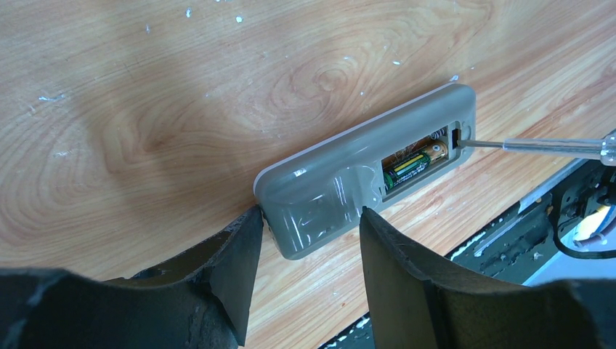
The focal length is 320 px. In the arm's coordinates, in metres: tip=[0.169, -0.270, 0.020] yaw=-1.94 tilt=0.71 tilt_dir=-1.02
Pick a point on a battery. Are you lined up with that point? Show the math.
Battery: at (404, 169)
Spot straight below the gripper: (310, 214)
Error right in the picture ≈ 0.051 m
Error up in the picture ≈ 0.017 m
Picture right, in the arm's axes = (cos(yaw), sin(yaw)) = (cos(-1.94), sin(-1.94)) = (-0.361, -0.933)
Picture up, in the arm's axes = (-sin(yaw), cos(yaw)) = (0.933, -0.361)
Move = error right · picture right + error up · picture up = 0.051 · (-0.361, -0.933) + 0.017 · (0.933, -0.361) = (-0.003, -0.054) m
Target = tip + move = (0.169, -0.270) + (-0.003, -0.054) = (0.166, -0.324) m
Length of the move = √((-0.003)² + (-0.054)²) = 0.054 m
Lined up (within 0.02 m)? 0.054 ≥ 0.02, so no
